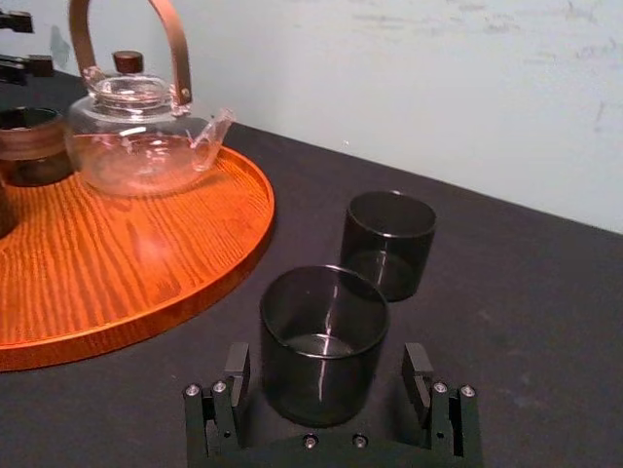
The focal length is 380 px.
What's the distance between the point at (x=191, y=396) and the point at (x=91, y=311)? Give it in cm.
Around 14.5 centimeters.
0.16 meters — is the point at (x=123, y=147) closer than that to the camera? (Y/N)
N.
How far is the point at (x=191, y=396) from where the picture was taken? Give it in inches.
Around 5.8 inches.
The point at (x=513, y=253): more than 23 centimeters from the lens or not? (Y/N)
Y.
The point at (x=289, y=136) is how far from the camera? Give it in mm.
Around 561 millimeters.
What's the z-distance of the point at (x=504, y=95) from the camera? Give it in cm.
Around 39.6 centimeters.
